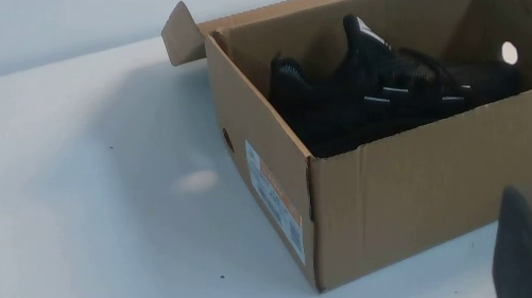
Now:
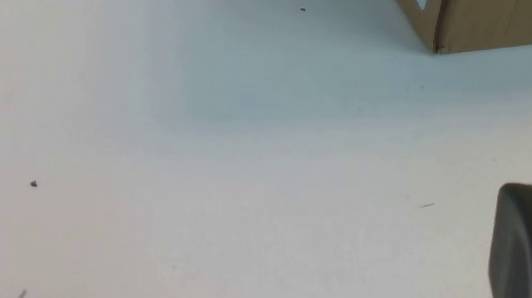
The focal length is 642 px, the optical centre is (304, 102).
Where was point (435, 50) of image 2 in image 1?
[320, 291]
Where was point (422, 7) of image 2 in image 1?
[303, 263]
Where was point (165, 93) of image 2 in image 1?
out of view
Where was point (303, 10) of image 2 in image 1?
[223, 278]
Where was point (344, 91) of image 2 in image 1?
out of view
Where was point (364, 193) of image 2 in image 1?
out of view
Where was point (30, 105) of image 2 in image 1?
out of view
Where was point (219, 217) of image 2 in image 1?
out of view
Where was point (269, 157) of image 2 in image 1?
out of view
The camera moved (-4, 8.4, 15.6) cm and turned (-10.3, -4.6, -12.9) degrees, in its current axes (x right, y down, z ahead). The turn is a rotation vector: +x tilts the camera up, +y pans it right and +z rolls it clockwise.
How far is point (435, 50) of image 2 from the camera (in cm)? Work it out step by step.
Same point in image 1: (320, 291)
Lens distortion: small
Corrected for the turn = (320, 291) rotated by (10.3, 4.6, 12.9) degrees = (341, 176)
Parallax in y = 176 - 50 = 126 px
Pixels from centre = 176 - 102 = 74 px
Depth = (focal length · move down - pixels from centre · move ahead) / parallax = (642 · 8.4 - 74 · 15.6) / 126 = (5392.8 - 1154.4) / 126 = 4238.4 / 126 = 33.6 cm
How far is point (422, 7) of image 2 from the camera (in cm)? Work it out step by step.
Same point in image 1: (303, 263)
Lens distortion: small
Corrected for the turn = (303, 263) rotated by (10.3, 4.6, 12.9) degrees = (331, 147)
Parallax in y = 147 - 7 = 140 px
Pixels from centre = 147 - 102 = 45 px
Depth = (focal length · move down - pixels from centre · move ahead) / parallax = (642 · 8.4 - 45 · 15.6) / 140 = (5392.8 - 702) / 140 = 4690.8 / 140 = 33.5 cm
